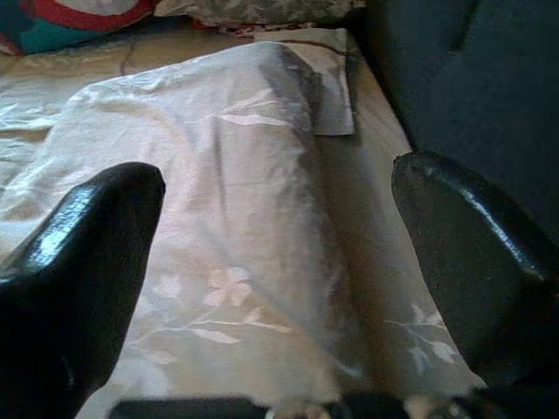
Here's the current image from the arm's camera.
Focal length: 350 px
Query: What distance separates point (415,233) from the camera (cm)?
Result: It's roughly 9.2 centimeters from the lens.
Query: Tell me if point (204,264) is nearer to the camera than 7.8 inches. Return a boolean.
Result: false
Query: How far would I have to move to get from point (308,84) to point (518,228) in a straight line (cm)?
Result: roughly 51.0 centimeters
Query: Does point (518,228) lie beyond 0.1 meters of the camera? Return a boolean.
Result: false
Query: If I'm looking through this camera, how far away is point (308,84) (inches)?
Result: The camera is 21.0 inches from point (308,84).
